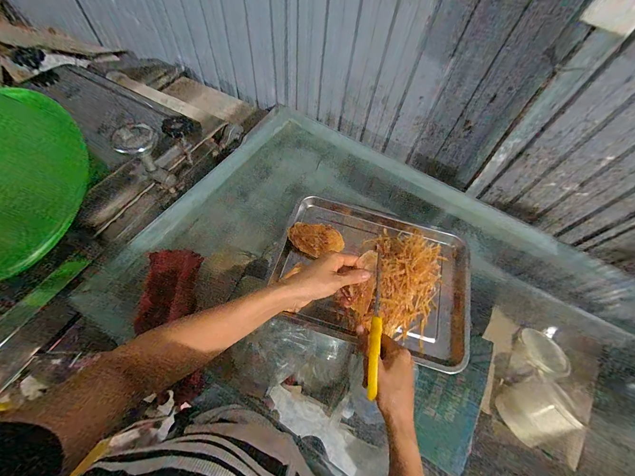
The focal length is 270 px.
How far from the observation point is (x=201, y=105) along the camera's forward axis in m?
0.901

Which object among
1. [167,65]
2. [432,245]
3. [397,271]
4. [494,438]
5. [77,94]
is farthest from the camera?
[167,65]

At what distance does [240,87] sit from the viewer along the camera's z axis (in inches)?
40.83

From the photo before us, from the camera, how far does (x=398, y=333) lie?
0.502 metres

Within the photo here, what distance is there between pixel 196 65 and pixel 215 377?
1156 mm

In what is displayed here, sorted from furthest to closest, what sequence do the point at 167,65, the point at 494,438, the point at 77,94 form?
the point at 167,65 → the point at 494,438 → the point at 77,94

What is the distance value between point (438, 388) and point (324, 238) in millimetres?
760

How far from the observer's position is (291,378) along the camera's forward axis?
1112 millimetres

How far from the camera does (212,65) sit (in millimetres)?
1024

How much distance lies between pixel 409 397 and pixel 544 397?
83.3 cm

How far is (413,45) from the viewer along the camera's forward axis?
0.656 metres

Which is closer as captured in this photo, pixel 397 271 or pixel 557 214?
pixel 397 271

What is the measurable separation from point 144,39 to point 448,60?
3.722 ft

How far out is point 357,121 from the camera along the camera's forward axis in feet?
2.920

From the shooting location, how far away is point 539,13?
1.701ft

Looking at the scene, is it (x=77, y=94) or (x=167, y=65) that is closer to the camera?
(x=77, y=94)

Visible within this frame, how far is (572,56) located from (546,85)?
0.172ft

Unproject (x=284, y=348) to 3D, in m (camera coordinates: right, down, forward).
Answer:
(-0.113, 0.384, 0.925)

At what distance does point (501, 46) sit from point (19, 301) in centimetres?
109.1

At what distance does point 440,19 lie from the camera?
1.950ft

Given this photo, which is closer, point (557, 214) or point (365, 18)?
point (365, 18)

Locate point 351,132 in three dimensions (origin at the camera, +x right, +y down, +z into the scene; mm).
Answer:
(118, -367, 929)

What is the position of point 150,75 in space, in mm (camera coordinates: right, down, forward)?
(-600, -585, 964)
